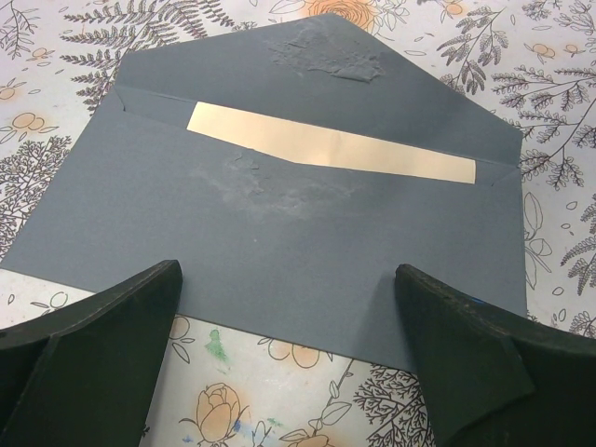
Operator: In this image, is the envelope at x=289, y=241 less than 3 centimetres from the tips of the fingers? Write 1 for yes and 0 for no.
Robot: 1
